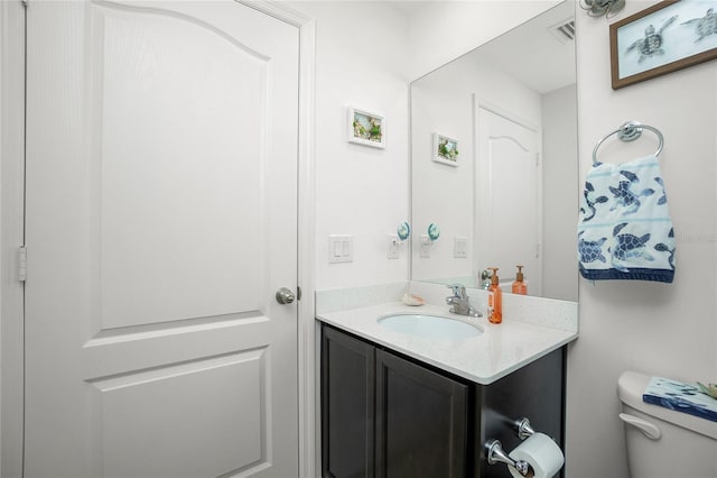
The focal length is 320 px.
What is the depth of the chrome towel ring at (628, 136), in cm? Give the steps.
Endpoints: (592, 150), (664, 141)
Physical span: about 23.7 cm
Span in pixels = sqrt((664 - 592)^2 + (150 - 141)^2) = 73 px
Distance from the camera = focal length * physical span / span in pixels = 320 * 23.7 / 73 = 103.9 cm
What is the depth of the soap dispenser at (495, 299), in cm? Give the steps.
Endpoints: (495, 267), (495, 324)
Physical span: about 23.8 cm
Span in pixels = 324 - 267 = 57 px
Distance from the camera = focal length * physical span / span in pixels = 320 * 23.8 / 57 = 133.6 cm
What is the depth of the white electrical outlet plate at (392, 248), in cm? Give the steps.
Endpoints: (394, 234), (393, 259)
Physical span: about 13.2 cm
Span in pixels = sqrt((394 - 393)^2 + (259 - 234)^2) = 25 px
Distance from the camera = focal length * physical span / span in pixels = 320 * 13.2 / 25 = 169.0 cm
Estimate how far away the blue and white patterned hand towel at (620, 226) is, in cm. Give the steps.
Endpoints: (642, 157), (642, 280)
Physical span: about 37.9 cm
Span in pixels = 280 - 157 = 123 px
Distance from the camera = focal length * physical span / span in pixels = 320 * 37.9 / 123 = 98.6 cm
